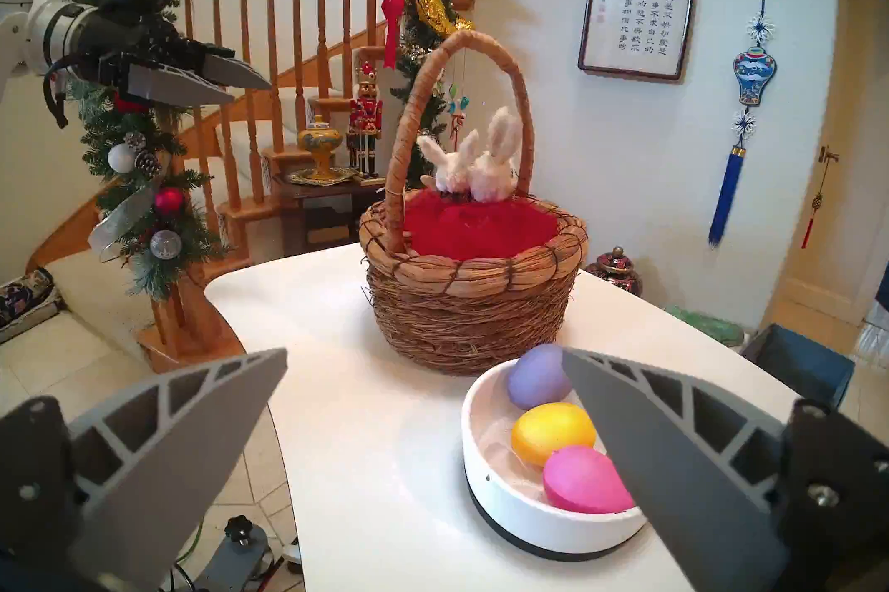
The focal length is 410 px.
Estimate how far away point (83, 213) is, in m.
1.971
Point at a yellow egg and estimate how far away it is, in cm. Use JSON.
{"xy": [549, 427], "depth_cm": 25.0}
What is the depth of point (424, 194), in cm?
48.5
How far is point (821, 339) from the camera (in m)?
1.736
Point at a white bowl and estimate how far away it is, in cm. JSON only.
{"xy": [504, 485], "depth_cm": 20.7}
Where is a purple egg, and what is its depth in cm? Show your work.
Position in the image: (537, 382)
Endpoints: (529, 350), (543, 403)
Apparent span = √((543 - 529)² + (403 - 350)²) = 55 px
Physical span ≈ 3.7 cm
Depth = focal length · physical span / apparent span = 410 · 3.7 / 55 = 27.6 cm
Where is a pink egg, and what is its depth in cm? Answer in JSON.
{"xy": [582, 482], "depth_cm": 20.8}
